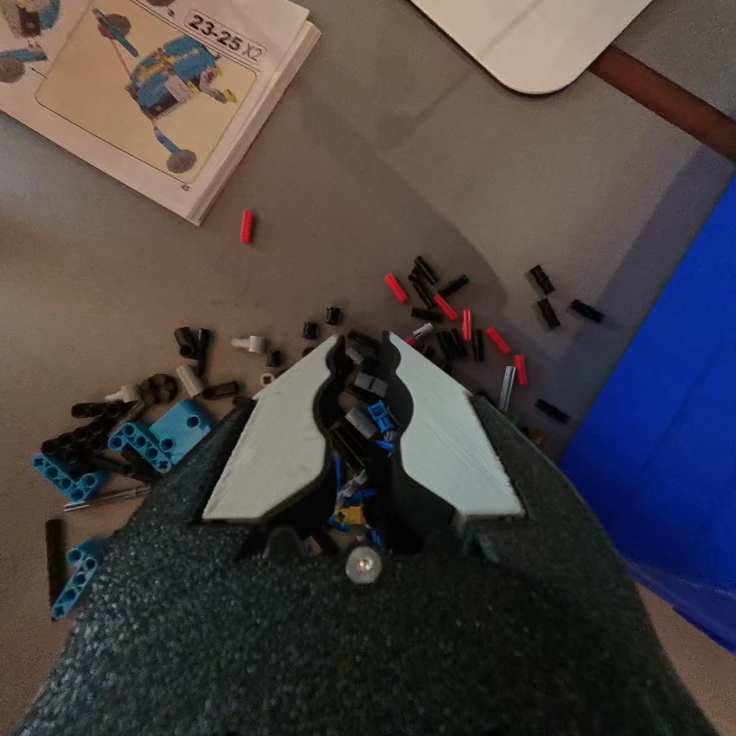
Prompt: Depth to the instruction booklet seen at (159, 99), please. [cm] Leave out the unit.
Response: 16.3

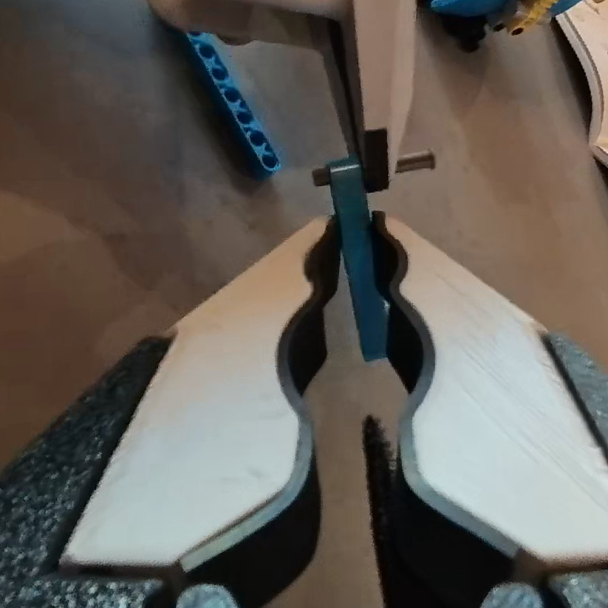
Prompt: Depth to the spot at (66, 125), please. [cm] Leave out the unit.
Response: 17.0

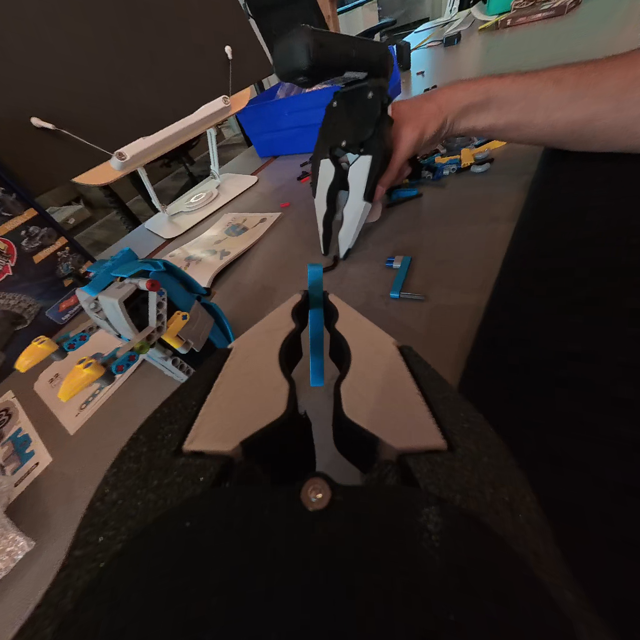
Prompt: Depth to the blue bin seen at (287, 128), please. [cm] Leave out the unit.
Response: 55.0

